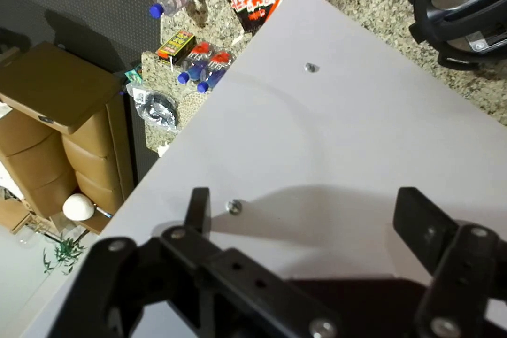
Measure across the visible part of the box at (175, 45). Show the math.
True span ≈ 6.7 cm
Endpoints: (170, 39), (185, 56)
Span in pixels = √((185 − 170)² + (56 − 39)²) = 23 px
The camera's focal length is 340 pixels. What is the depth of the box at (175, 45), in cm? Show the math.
Depth = focal length × true span ÷ span in pixels = 340 × 6.7 ÷ 23 = 99.0 cm
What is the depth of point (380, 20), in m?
0.849
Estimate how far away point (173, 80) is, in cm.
111.9
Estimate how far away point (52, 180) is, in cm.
326.4
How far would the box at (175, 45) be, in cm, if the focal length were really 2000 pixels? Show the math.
Depth = focal length × true span ÷ span in pixels = 2000 × 6.7 ÷ 23 = 582.6 cm
